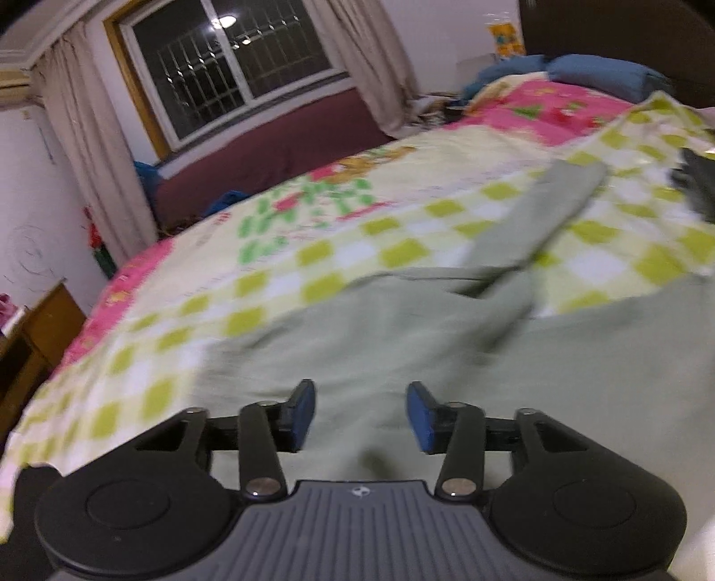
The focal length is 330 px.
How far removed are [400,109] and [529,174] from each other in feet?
5.460

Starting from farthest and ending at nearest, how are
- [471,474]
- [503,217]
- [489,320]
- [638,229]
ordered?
[503,217] → [638,229] → [489,320] → [471,474]

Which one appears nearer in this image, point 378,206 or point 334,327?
point 334,327

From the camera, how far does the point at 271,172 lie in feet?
6.364

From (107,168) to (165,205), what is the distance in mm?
565

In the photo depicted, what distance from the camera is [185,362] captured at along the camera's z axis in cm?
36.9

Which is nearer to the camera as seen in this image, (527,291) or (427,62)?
(527,291)

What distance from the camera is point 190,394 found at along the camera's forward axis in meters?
0.317

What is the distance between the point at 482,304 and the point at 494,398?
0.093 meters

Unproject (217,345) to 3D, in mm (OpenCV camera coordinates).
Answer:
(-178, 44, 387)

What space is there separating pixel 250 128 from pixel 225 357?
2135 mm

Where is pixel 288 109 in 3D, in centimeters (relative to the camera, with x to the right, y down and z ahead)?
(-48.4, -134.6, 190.9)

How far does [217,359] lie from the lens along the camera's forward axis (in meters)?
0.361

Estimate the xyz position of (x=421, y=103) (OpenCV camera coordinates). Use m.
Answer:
(0.385, -1.332, 1.821)

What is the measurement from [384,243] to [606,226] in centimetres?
30.7

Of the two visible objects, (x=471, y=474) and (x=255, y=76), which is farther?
(x=255, y=76)

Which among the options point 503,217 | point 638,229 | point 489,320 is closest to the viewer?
point 489,320

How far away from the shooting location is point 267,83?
1.907 metres

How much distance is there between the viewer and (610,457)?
5.8 cm

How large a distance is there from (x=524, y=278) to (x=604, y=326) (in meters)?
0.094

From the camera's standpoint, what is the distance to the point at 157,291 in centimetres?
68.7

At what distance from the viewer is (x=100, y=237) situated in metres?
1.828

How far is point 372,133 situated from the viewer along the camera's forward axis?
190.2 cm
